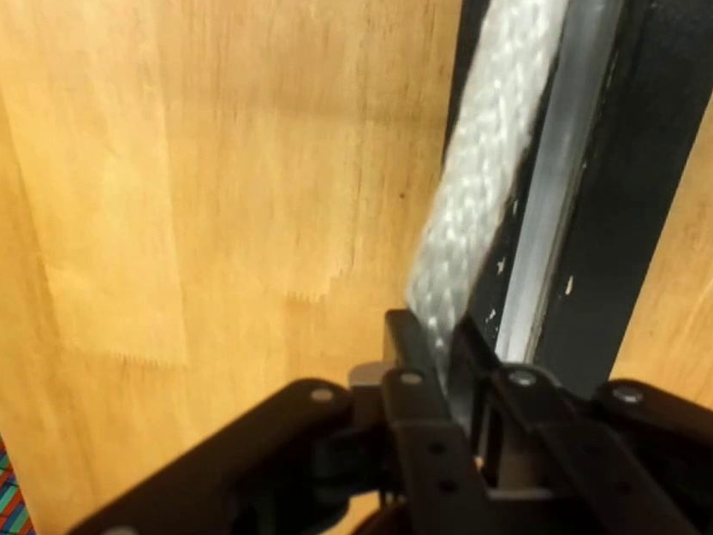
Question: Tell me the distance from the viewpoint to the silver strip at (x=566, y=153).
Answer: Approximately 188 mm.

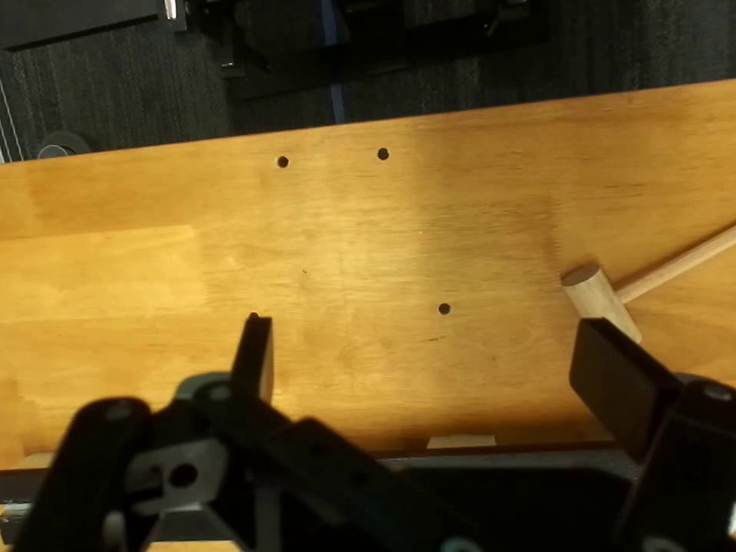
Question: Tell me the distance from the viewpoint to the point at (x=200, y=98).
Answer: Approximately 1200 mm.

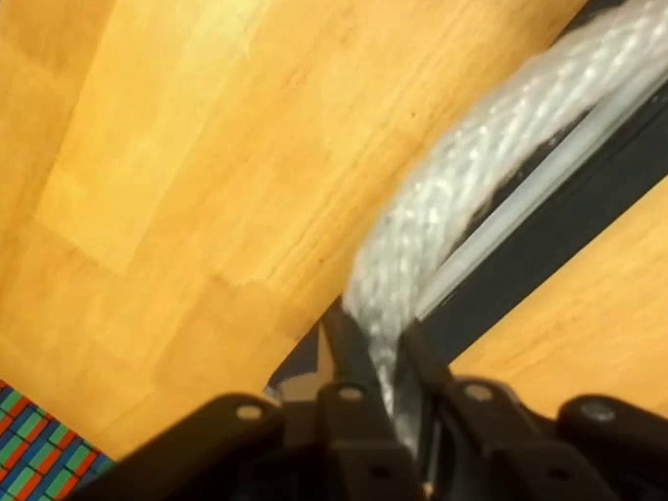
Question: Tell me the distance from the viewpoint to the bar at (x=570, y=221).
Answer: Approximately 325 mm.

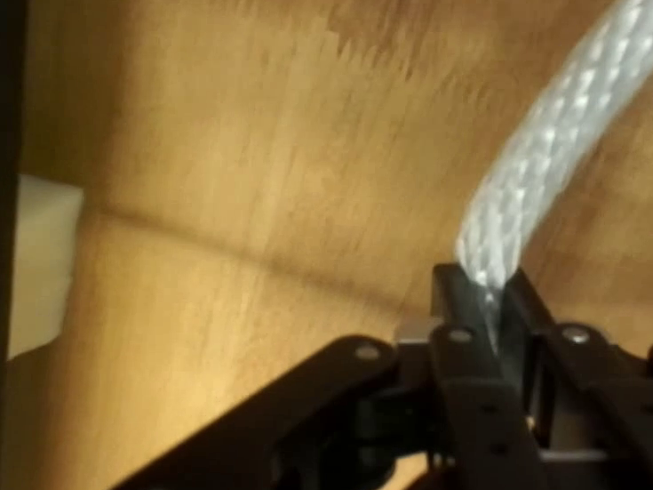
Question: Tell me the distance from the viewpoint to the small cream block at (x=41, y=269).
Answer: Approximately 195 mm.

